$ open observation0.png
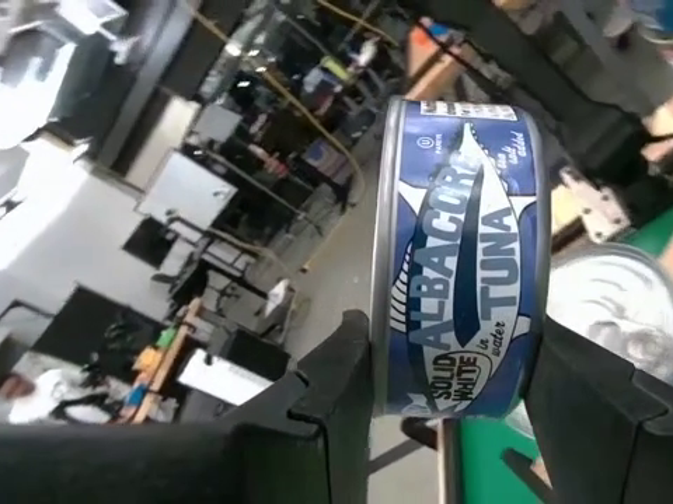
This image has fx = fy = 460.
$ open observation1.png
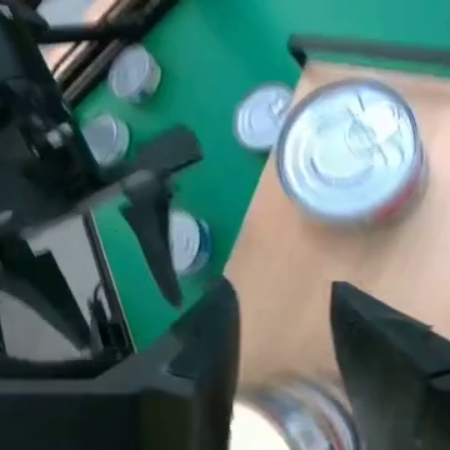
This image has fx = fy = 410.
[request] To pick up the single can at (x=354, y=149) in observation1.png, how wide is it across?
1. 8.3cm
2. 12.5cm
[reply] 1
